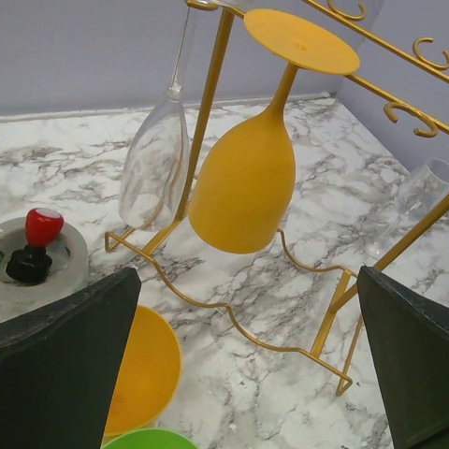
<question>Measured horizontally, which side edge of the photo is a longer distance from the orange bowl @ x=151, y=365: right or left?</question>
<answer>right</answer>
<question>Does moving the tape roll to the image centre require increasing its x-coordinate?</question>
<answer>yes</answer>
<question>Suppose the robot wants the tape roll to leave its view as fast as possible. Should it rotate the camera right or left?</question>
<answer>right</answer>
